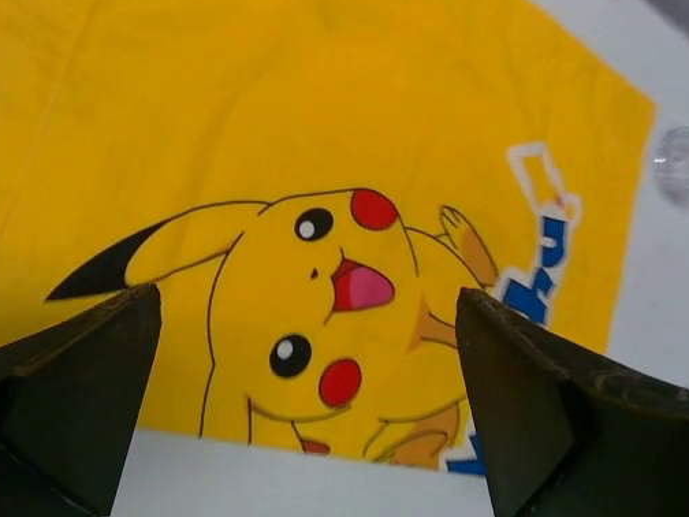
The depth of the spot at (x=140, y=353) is 13.4 cm.
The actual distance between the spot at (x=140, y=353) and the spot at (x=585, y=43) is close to 50.9 cm.
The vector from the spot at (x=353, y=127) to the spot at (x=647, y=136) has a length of 35.6 cm.
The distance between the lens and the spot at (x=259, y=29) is 32.7 cm.
